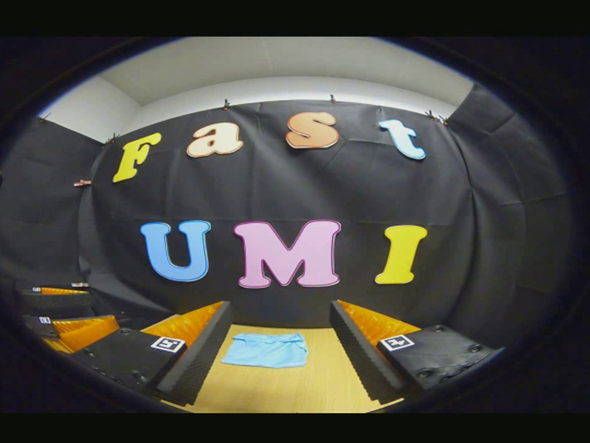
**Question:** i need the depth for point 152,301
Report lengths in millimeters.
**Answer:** 592

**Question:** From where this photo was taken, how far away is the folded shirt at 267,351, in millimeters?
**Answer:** 541

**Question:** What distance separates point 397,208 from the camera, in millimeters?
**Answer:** 620

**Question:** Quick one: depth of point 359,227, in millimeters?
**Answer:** 628

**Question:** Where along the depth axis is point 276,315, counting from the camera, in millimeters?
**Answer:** 674

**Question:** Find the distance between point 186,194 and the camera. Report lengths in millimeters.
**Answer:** 614

